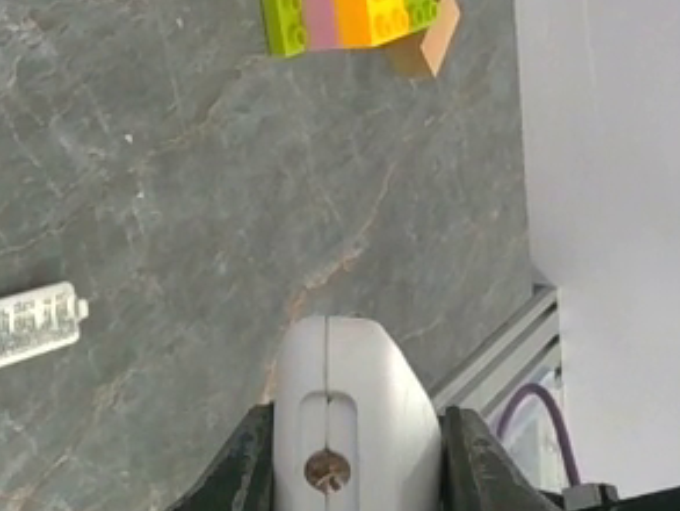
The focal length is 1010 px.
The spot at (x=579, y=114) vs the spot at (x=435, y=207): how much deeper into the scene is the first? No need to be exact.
About 117 millimetres.

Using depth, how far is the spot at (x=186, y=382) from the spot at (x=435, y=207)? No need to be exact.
About 242 millimetres.

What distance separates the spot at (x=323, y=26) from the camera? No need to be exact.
About 478 millimetres.

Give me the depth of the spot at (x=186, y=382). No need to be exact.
About 448 millimetres.

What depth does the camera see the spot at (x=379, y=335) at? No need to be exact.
About 125 millimetres.

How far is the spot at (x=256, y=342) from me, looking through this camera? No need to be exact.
About 490 millimetres.

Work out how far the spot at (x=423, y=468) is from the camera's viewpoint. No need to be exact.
About 119 millimetres.

